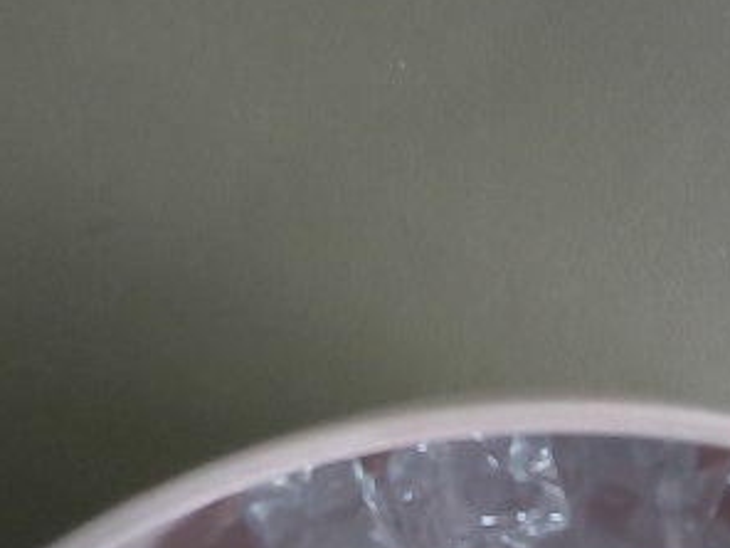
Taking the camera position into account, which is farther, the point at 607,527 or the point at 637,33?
the point at 637,33

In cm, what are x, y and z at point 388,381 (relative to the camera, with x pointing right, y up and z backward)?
(0.5, -2.1, -22.2)

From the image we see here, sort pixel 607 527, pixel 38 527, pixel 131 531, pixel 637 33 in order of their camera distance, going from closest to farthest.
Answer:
1. pixel 131 531
2. pixel 607 527
3. pixel 637 33
4. pixel 38 527

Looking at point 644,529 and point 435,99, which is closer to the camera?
point 644,529

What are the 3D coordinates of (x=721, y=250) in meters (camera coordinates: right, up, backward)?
(0.068, 0.004, -0.211)

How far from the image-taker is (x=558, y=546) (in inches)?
6.58

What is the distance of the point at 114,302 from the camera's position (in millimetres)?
227

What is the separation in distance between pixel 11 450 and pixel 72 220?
0.05 metres

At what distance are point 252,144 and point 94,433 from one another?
0.07 metres

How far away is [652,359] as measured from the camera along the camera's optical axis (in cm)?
21.5

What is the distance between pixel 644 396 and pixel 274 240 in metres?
0.08

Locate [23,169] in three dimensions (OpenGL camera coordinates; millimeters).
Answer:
(-64, 20, -226)

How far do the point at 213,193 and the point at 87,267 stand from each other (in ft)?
0.09

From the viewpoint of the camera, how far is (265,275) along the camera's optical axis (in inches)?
8.77

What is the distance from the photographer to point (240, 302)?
224 mm

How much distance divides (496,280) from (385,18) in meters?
0.05

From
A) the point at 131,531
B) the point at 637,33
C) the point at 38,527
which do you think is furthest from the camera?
the point at 38,527

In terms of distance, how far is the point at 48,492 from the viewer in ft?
0.77

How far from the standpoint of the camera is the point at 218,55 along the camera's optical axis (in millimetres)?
218

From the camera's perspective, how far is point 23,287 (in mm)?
229

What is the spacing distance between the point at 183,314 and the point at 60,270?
0.98 inches

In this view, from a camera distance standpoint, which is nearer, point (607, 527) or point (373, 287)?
point (607, 527)

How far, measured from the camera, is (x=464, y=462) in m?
0.16
